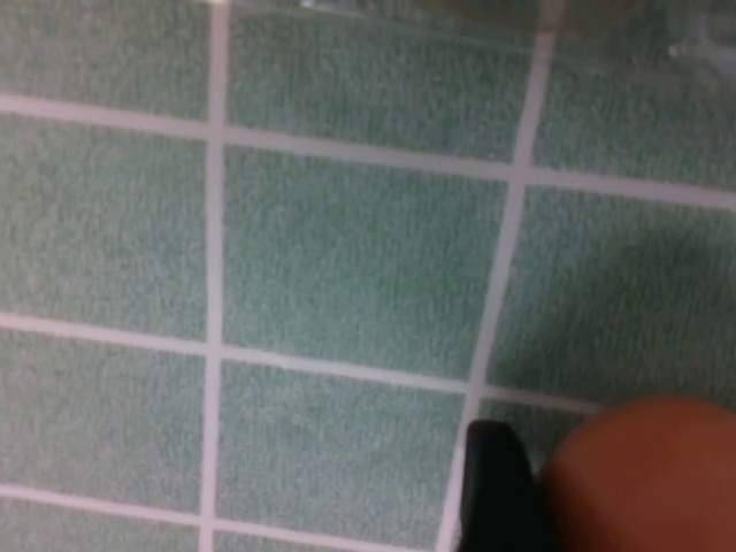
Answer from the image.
Tell me which of the spot at column 399, row 23 and the spot at column 120, row 481 is more distant from the lens.
(A) the spot at column 399, row 23
(B) the spot at column 120, row 481
B
Depth to the spot at column 607, row 359, please.
(A) 337 mm
(B) 122 mm
(C) 202 mm
B
Guess how far the spot at column 381, row 329 is from the lens.
(A) 123 mm
(B) 61 mm
A
Roughly how far is the spot at column 695, row 436 from the spot at column 289, row 407 in the actual scene?
(A) 68 mm
(B) 119 mm
(C) 206 mm
A
What's the distance between the spot at column 381, row 329 and the spot at column 607, row 359?
(A) 62 mm
(B) 97 mm
(C) 25 mm
(D) 40 mm
D
